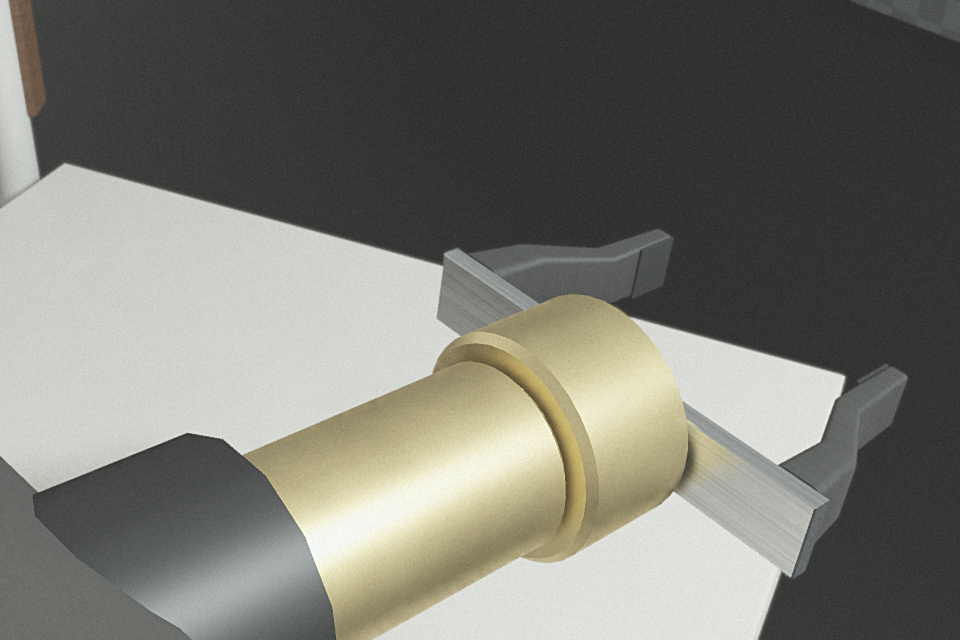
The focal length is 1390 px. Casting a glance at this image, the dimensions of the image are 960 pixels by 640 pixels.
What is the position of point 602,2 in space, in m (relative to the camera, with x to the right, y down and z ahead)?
(0.256, -0.663, 2.903)

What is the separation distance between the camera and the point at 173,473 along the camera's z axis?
0.278m

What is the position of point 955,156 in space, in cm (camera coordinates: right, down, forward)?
(82.6, -28.4, 241.3)

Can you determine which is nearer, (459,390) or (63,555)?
(63,555)

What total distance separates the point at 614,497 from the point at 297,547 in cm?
9.2

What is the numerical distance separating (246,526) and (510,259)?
157mm

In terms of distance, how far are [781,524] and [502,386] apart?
0.076m

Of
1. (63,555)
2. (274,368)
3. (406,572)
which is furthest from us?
(274,368)

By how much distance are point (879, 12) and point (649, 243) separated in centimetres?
268.4

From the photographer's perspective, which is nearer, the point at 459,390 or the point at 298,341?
the point at 459,390

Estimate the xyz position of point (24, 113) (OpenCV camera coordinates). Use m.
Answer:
(-0.299, -0.135, 0.911)

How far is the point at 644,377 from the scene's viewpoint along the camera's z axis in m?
0.342

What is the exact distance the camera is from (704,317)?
198.6 cm

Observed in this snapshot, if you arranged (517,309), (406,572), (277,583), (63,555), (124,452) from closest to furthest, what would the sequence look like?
1. (63,555)
2. (277,583)
3. (406,572)
4. (517,309)
5. (124,452)

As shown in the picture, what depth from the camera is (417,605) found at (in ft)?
1.016

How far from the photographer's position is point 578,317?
0.350 metres

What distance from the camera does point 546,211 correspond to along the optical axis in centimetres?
220.6

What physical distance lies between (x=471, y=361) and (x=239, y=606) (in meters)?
0.100

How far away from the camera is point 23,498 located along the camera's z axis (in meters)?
0.271

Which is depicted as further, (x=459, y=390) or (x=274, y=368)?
(x=274, y=368)

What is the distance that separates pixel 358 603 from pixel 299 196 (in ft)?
6.412

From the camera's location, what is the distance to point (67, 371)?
734mm

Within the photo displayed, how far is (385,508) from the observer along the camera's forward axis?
0.298m
